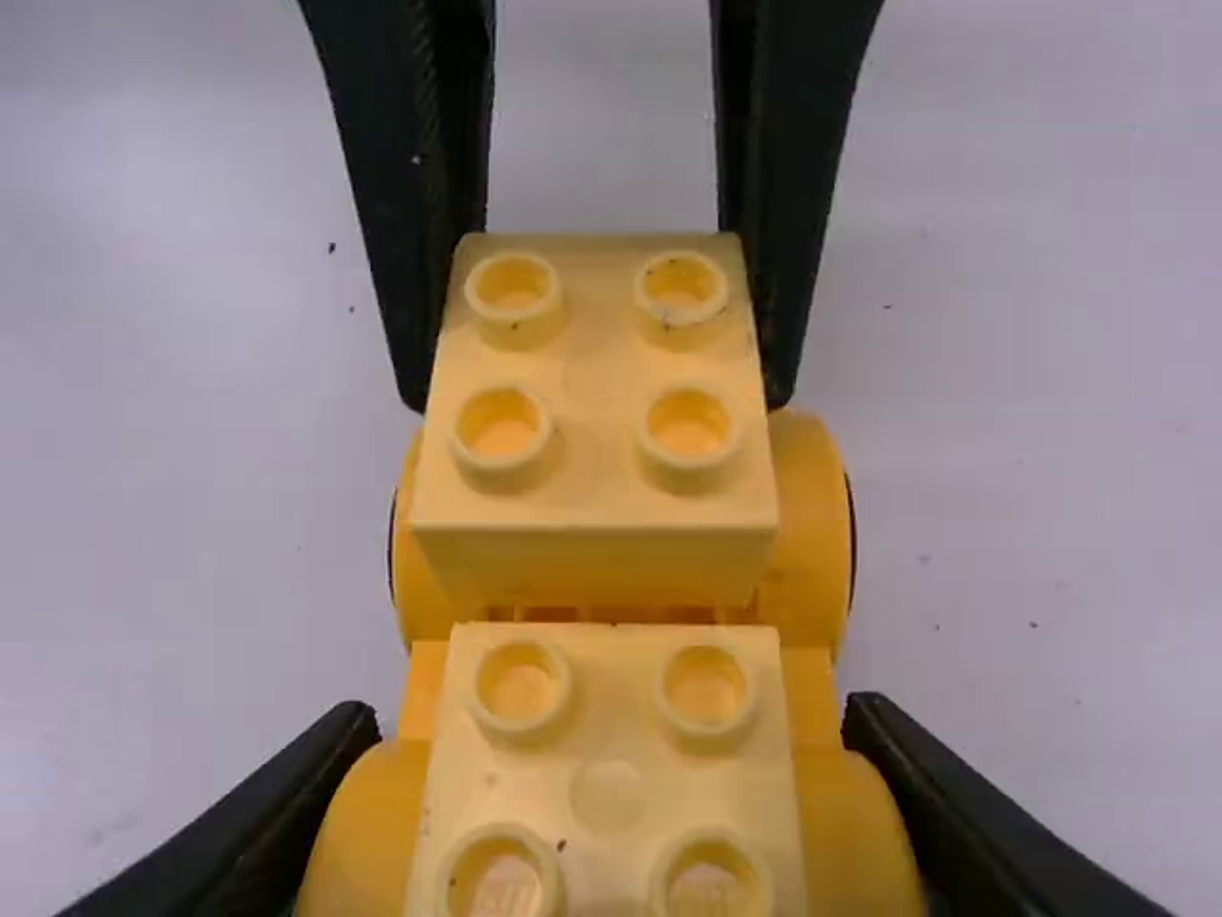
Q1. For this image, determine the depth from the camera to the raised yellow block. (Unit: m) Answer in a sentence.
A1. The photo places the raised yellow block at a depth of 0.070 m.

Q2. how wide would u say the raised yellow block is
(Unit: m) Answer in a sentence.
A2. A grasp on the raised yellow block requires a jaw opening of about 0.031 m.

